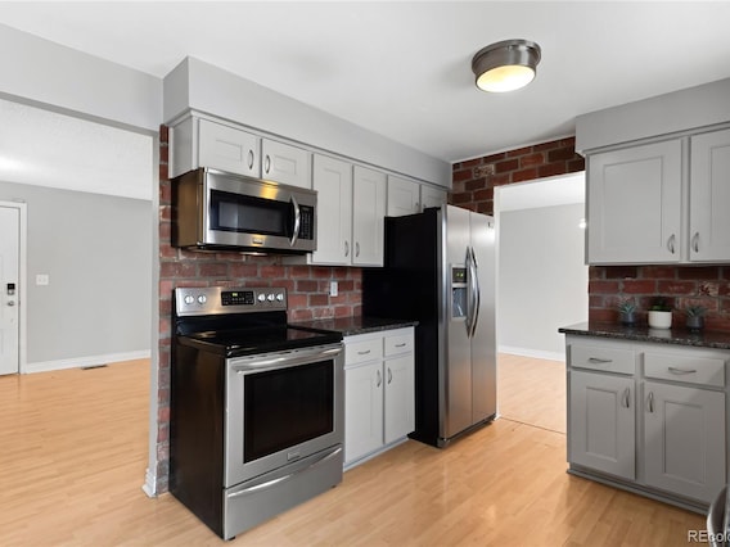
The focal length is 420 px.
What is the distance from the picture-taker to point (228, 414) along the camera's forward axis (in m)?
1.93

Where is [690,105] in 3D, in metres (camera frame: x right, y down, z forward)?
(1.88, -0.97, 2.44)

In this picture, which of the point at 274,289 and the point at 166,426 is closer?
the point at 166,426

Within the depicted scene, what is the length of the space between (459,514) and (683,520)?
112 cm

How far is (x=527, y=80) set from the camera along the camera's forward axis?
6.94 ft

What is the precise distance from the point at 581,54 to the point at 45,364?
6.23 metres

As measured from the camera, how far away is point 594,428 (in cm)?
252

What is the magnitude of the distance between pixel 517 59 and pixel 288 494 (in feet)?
8.03

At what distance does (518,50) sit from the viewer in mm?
1983

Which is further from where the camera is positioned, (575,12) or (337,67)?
(337,67)

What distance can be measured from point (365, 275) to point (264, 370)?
161 centimetres

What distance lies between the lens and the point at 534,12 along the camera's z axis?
1.76m

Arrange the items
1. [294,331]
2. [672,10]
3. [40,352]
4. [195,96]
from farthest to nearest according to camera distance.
[40,352]
[294,331]
[195,96]
[672,10]

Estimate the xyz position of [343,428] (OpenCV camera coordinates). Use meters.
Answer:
(-0.13, 0.93, 2.50)

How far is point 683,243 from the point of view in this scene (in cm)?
249

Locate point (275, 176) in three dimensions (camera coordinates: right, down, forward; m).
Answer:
(-0.55, -0.59, 2.53)

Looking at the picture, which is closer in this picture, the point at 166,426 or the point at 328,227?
the point at 166,426

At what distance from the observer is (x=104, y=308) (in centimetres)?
558

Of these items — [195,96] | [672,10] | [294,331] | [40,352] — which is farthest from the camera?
[40,352]

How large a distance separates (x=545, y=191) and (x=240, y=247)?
4.23 meters

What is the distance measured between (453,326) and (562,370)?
3.08 meters

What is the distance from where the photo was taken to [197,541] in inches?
76.2

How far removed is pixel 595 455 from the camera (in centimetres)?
250
